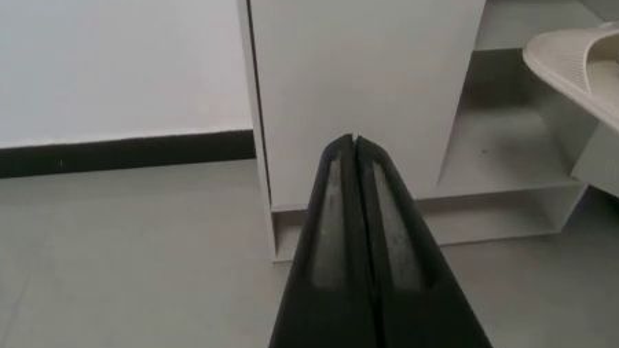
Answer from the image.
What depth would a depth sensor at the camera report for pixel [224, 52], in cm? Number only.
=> 78.7
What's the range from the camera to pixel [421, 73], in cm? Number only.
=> 54.7
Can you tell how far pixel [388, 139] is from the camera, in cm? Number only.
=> 61.2
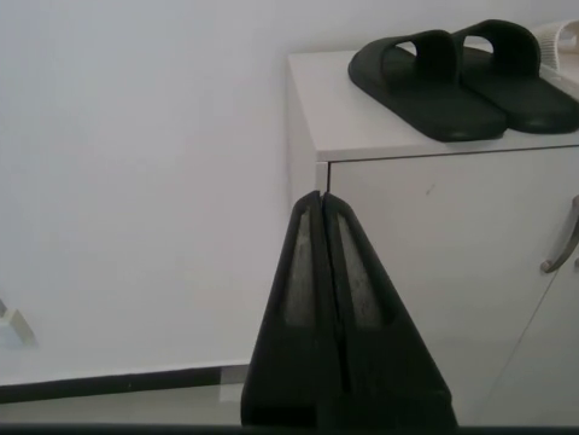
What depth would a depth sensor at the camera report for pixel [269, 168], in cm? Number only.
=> 65.0
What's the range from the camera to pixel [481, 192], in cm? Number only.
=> 34.3
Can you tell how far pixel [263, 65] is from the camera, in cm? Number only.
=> 56.3
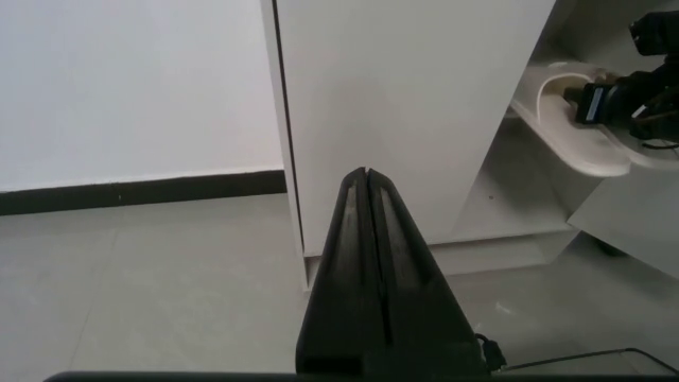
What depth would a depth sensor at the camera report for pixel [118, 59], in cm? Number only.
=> 57.3
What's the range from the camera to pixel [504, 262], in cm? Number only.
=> 74.1
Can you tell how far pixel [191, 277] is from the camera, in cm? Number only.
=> 70.1
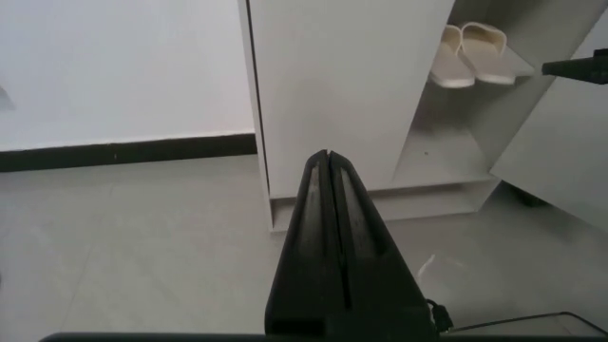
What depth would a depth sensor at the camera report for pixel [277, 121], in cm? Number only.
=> 48.9
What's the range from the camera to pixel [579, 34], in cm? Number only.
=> 48.4
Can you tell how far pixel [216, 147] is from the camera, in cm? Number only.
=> 85.2
